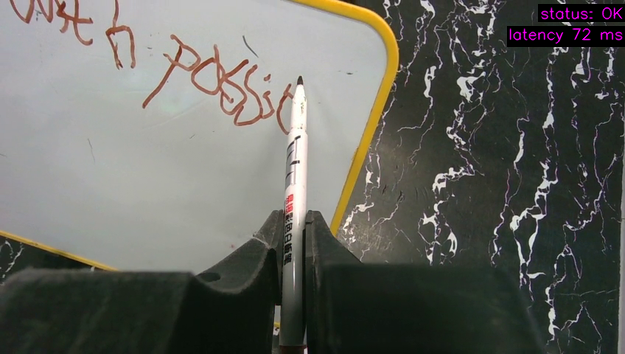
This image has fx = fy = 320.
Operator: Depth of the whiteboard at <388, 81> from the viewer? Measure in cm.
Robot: 17 cm from the camera.
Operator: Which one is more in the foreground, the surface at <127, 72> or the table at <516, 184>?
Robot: That's the surface at <127, 72>.
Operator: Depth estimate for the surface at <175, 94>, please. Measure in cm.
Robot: Depth: 20 cm.
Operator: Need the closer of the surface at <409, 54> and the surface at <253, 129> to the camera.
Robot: That's the surface at <253, 129>.
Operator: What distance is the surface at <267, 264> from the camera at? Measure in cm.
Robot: I'd say 9 cm.
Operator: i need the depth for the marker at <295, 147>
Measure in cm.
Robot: Estimated at 15 cm.
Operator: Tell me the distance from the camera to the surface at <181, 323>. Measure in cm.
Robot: It's about 3 cm away.
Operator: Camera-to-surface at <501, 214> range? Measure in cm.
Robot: Close to 40 cm.
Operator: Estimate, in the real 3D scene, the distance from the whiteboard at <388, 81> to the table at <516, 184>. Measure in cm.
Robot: approx 33 cm
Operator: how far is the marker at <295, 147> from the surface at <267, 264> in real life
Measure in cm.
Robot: Approximately 7 cm.
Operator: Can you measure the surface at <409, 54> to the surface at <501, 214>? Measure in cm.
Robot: Around 25 cm.
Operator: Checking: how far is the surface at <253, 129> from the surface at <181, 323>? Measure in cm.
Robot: Roughly 18 cm in a straight line.
